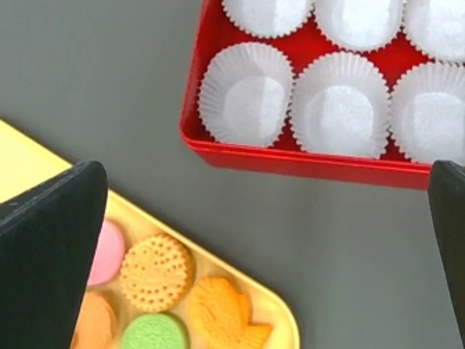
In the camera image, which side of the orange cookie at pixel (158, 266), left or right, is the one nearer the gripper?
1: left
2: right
2
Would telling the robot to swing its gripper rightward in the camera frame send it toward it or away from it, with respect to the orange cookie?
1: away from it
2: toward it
1
